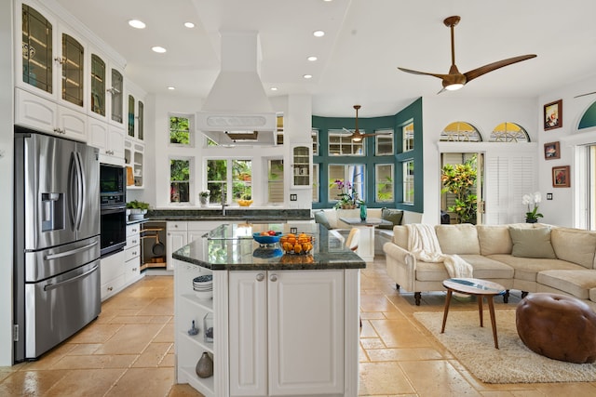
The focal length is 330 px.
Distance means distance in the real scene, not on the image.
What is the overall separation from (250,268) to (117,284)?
10.4ft

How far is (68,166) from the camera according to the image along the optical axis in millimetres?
2932

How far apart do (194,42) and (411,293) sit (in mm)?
4087

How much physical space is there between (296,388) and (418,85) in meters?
5.15

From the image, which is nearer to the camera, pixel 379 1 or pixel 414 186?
pixel 379 1

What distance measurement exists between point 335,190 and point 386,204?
1233 millimetres

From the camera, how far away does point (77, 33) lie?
3377mm

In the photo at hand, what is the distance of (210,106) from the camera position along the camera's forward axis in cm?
320

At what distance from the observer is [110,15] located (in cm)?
319

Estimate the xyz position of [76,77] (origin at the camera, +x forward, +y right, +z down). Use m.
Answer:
(3.39, -2.25, -1.23)

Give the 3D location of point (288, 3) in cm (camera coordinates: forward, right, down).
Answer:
(272, -8, -160)

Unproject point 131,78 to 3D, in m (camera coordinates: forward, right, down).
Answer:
(5.00, -2.49, -1.80)

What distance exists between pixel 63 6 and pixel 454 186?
8194 mm

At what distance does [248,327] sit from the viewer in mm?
1996

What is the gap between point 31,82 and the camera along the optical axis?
9.00 feet

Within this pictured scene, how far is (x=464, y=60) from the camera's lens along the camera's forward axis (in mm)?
4602

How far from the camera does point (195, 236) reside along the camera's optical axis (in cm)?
535

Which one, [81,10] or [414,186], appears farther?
[414,186]

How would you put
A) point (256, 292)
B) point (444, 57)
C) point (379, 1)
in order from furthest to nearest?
point (444, 57) > point (379, 1) > point (256, 292)

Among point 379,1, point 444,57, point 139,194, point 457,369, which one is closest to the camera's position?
point 457,369

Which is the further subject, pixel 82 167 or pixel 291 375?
pixel 82 167

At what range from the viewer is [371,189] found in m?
7.97

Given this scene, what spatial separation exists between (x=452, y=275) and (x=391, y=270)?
0.85 m
